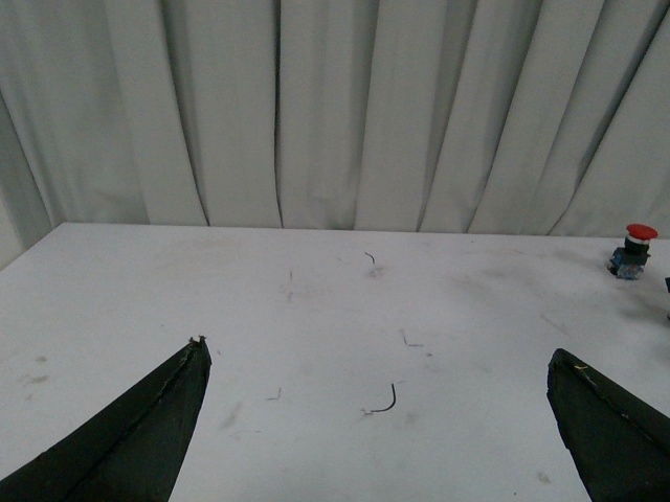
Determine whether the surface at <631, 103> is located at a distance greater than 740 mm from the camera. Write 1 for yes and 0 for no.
0

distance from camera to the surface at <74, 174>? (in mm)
Close to 637 mm.

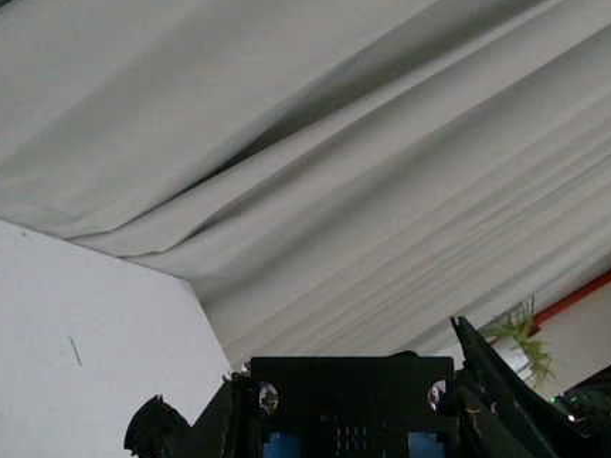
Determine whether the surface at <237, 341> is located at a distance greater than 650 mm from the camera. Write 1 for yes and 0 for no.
1

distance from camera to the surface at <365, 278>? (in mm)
Close to 1177 mm.

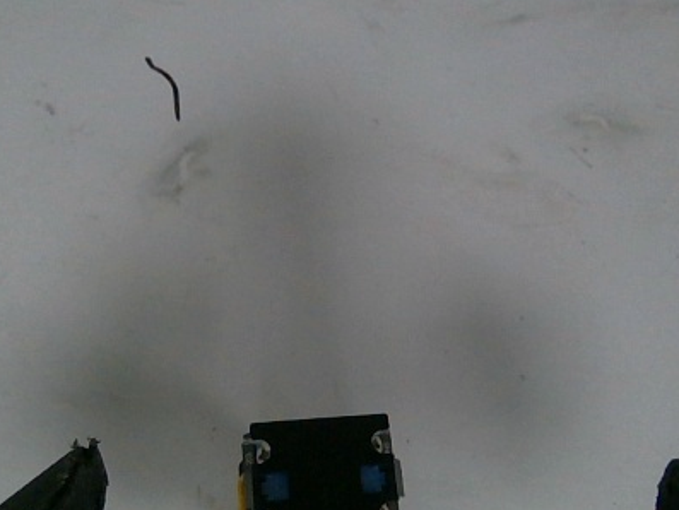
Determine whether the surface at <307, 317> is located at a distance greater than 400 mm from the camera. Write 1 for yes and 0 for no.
0

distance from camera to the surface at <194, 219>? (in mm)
Close to 258 mm.

